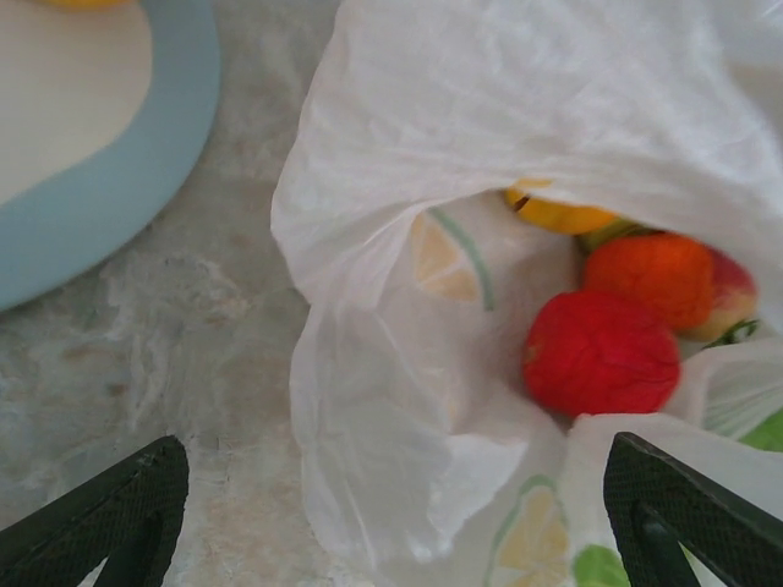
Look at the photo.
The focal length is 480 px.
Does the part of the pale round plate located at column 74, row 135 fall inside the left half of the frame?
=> yes
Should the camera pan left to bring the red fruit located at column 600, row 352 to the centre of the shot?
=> no
